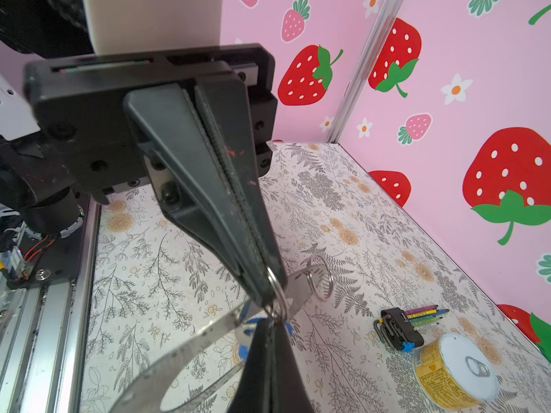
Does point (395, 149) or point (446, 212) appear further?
point (395, 149)

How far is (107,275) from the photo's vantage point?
33.3 centimetres

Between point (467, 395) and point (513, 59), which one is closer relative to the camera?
point (467, 395)

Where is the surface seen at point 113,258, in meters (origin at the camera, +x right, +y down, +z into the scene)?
(-0.249, 0.074, 0.352)

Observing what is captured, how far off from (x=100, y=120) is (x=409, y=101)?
759mm

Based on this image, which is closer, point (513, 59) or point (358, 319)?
point (358, 319)

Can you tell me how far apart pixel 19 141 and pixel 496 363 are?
0.750 meters

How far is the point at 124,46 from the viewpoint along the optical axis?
8.9 centimetres

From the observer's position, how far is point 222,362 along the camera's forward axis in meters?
0.298

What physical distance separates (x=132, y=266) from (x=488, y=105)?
29.75 inches

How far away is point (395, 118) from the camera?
68.9 centimetres

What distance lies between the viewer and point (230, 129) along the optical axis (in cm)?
8.7

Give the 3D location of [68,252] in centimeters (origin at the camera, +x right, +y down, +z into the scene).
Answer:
(-30.1, 6.2, 33.1)

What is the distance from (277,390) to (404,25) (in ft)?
2.807

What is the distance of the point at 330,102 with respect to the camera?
79.9cm

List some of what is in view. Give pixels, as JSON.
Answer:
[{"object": "blue tag", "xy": [245, 351]}, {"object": "small wire split ring", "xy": [276, 286]}, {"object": "keyring", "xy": [190, 345]}]

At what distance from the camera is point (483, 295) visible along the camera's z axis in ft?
1.663

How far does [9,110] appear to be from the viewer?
0.797 feet
